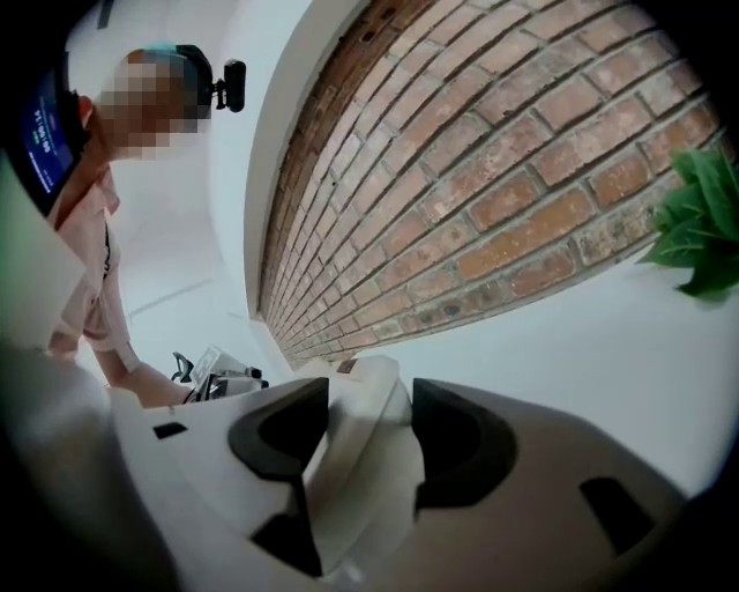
> Order the spot at pixel 502,354 and the spot at pixel 340,335 by distance to the camera: which is closest?
Options: the spot at pixel 502,354 | the spot at pixel 340,335
the spot at pixel 502,354
> How far does the spot at pixel 289,335 lie from the point of view of this shot?
Options: 1.227 m | 0.710 m
1.227 m
> What's farther from the viewpoint: the spot at pixel 232,348 or the spot at pixel 255,288?
Options: the spot at pixel 232,348 | the spot at pixel 255,288
the spot at pixel 232,348
> What is the Euclidean distance between the spot at pixel 255,288 and the spot at pixel 502,354?
Options: 0.995 m | 0.657 m | 1.508 m | 0.434 m
1.508 m
> What's the z-distance of the spot at pixel 352,333 from the camera?
Options: 1.271 m | 0.584 m
0.584 m
> What's the range from the camera to the spot at pixel 443,370?
Options: 0.401 m | 0.252 m
0.252 m
